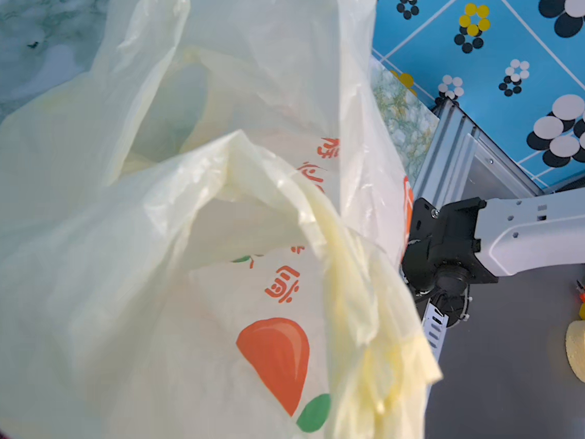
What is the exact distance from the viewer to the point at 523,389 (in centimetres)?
47.5

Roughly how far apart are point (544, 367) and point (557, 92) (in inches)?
16.56

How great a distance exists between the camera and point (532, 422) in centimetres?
46.6

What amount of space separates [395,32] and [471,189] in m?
0.280

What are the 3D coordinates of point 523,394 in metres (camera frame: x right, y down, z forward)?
(0.355, 0.254, 0.474)

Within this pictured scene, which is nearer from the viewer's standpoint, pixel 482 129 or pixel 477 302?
pixel 477 302

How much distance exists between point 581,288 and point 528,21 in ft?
1.594

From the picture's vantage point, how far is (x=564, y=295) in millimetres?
562

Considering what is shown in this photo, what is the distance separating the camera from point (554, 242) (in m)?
0.251

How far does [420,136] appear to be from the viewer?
1.754ft

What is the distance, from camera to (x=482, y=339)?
47.5 cm

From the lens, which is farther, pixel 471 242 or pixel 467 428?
pixel 467 428

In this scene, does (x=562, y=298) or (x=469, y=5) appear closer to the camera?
(x=469, y=5)

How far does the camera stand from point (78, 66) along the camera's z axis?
39.3 centimetres

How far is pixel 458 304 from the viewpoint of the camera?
0.455m

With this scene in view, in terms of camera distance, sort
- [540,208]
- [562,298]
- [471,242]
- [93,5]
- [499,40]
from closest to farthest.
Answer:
[540,208] → [471,242] → [93,5] → [499,40] → [562,298]

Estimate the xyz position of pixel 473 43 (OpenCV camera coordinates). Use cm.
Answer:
(28.2, -25.9, 48.8)

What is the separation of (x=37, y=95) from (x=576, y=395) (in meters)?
0.822

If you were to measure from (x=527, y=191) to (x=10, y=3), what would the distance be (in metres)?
0.759

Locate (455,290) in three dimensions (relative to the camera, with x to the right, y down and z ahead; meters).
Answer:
(0.173, 0.070, 0.339)

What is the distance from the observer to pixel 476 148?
57.5cm

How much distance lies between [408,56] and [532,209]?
39.3 cm

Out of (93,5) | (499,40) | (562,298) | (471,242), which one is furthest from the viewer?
(562,298)
